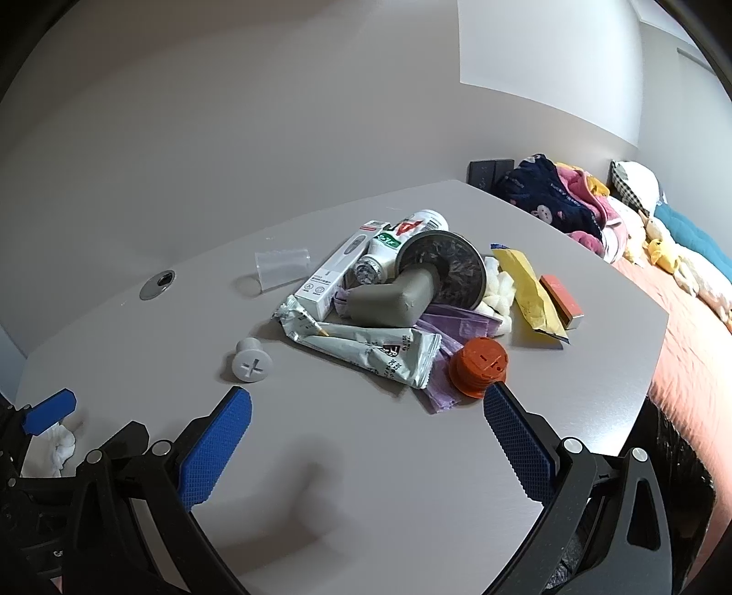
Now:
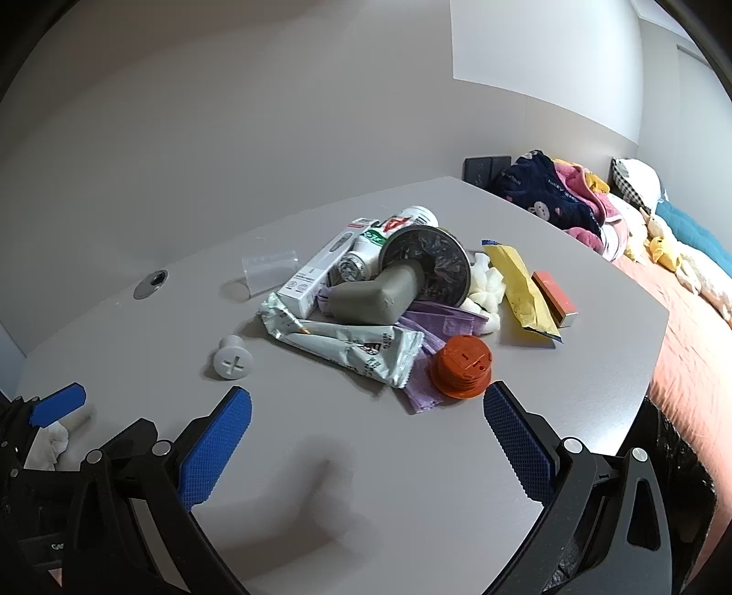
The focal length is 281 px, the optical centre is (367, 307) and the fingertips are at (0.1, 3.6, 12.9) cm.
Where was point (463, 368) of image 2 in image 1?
[482, 369]
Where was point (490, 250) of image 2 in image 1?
[499, 254]
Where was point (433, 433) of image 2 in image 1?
[448, 433]
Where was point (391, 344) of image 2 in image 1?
[411, 346]
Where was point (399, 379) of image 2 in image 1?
[420, 380]
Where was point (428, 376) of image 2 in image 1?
[447, 377]
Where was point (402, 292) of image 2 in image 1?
[420, 296]
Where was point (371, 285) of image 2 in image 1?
[390, 288]
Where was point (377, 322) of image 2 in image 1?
[395, 325]
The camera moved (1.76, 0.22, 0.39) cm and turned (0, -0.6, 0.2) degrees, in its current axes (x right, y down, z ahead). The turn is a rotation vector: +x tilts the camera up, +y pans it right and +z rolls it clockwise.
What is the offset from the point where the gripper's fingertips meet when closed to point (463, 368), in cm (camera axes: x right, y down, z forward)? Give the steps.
In image 1: (482, 369)
Lens distortion: too large to triangulate
Depth ≈ 17.0 cm
Right of the camera ≈ 6.2 cm
Down from the camera ≈ 3.9 cm
Offset = (right, down, depth) − fingertips = (6.2, 3.9, 17.0) − (0.1, 3.6, 12.9) = (6.1, 0.3, 4.1) cm
Between the fingers? no
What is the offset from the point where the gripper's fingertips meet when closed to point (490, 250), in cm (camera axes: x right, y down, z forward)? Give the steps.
In image 1: (499, 254)
Lens distortion: too large to triangulate
Depth ≈ 29.4 cm
Right of the camera ≈ 14.0 cm
Down from the camera ≈ -6.5 cm
Offset = (right, down, depth) − fingertips = (14.0, -6.5, 29.4) − (0.1, 3.6, 12.9) = (13.9, -10.1, 16.5) cm
Between the fingers? no
